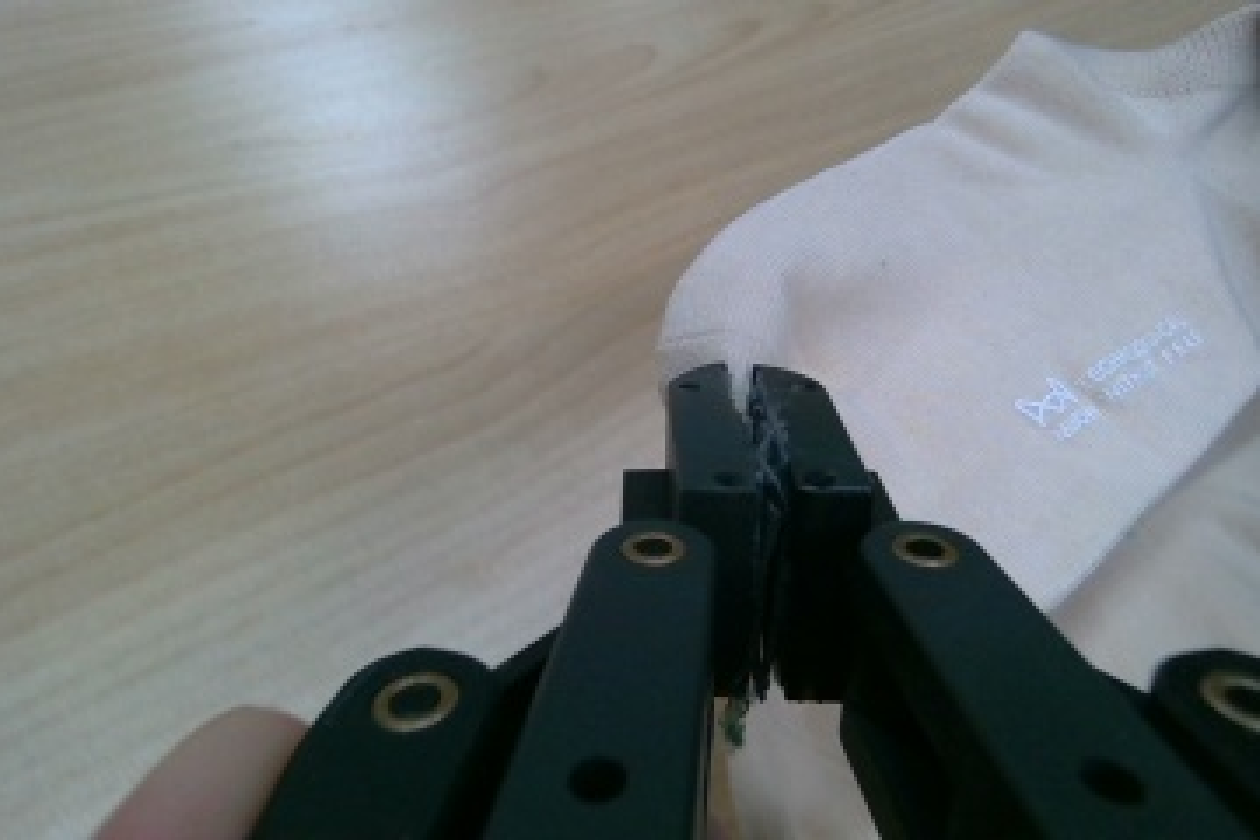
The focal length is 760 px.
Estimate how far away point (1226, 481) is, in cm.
18.1
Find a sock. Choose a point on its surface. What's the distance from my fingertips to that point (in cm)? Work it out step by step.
Where the fingertips would meet: at (733, 433), depth ≈ 11.2 cm
Sock: at (1037, 281), depth ≈ 13.5 cm
Ahead = object depth - fingertip depth = 13.5 - 11.2 = 2.3 cm
Right of the fingertips ≈ 5.7 cm
Down from the fingertips ≈ -2.7 cm
Total distance = √(ahead² + right² + down²) = √(2.3² + 5.7² + (-2.7)²) = 6.7 cm
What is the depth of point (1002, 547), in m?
0.103
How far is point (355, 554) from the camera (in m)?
0.155
